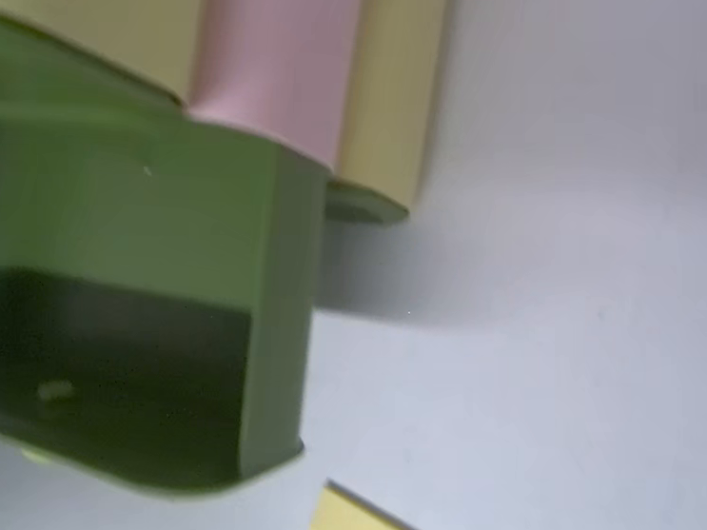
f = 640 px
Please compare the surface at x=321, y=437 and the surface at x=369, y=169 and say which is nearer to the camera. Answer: surface at x=369, y=169
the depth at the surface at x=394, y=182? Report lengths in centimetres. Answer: 25.7
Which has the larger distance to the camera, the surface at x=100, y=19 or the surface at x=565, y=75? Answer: surface at x=565, y=75
